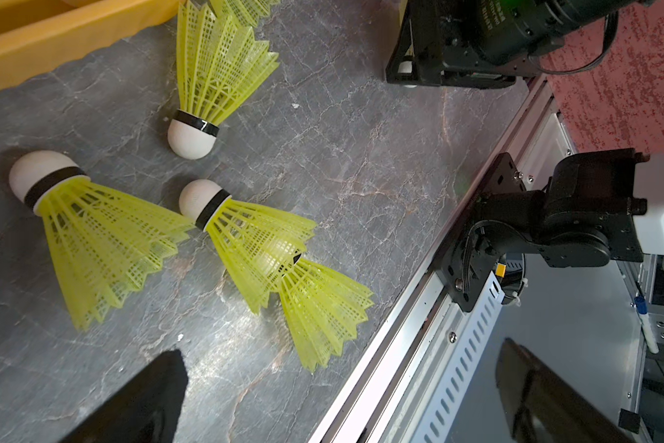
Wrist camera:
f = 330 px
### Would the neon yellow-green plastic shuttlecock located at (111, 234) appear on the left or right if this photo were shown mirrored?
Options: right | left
right

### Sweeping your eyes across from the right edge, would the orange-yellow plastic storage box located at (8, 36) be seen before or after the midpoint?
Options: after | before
after

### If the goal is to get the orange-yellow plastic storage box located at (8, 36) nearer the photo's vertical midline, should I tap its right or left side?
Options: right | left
left

